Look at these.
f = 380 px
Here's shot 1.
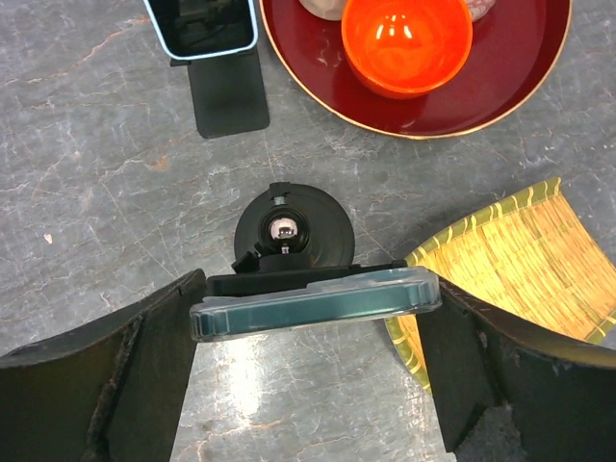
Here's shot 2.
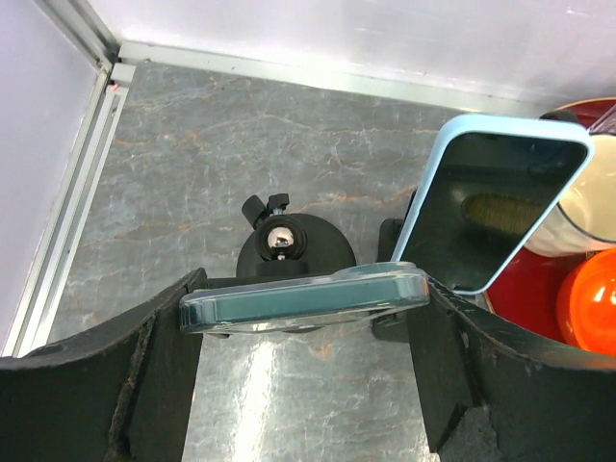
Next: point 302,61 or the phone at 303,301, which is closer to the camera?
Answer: the phone at 303,301
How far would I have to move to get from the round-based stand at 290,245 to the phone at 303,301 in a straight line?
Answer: roughly 91 mm
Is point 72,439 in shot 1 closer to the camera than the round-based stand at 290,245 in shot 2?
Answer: yes
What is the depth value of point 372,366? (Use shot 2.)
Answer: roughly 341 mm
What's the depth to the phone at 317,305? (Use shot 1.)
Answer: roughly 106 mm
